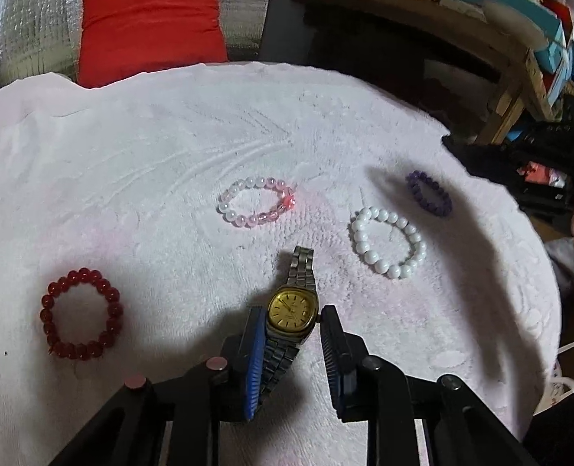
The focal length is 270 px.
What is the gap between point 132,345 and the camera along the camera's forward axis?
11.6cm

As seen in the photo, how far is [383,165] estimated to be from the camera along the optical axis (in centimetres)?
27.6

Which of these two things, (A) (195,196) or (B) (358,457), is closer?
(B) (358,457)

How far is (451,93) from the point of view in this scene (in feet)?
1.989

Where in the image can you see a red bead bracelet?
(81, 314)

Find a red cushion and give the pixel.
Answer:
(151, 21)

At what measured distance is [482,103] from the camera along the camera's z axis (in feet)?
1.753

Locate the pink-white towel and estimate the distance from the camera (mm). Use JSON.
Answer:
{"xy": [159, 156], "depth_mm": 217}

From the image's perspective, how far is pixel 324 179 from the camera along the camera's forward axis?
9.09 inches

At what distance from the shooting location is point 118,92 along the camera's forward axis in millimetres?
326

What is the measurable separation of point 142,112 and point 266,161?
193 mm

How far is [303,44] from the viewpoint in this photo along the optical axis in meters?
0.869

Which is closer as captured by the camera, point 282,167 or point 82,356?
point 82,356

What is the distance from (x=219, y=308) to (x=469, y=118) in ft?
2.657

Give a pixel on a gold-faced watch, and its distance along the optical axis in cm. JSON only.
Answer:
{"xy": [292, 311], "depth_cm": 12.2}

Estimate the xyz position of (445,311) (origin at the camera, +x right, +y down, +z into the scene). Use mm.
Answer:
(117, 56, 165)

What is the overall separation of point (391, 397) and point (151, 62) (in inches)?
28.13

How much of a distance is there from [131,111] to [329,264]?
0.309 meters

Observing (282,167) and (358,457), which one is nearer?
(358,457)

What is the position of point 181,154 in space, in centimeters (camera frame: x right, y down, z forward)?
(-9.6, -7.2, 22.2)

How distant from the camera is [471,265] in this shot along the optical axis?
204mm
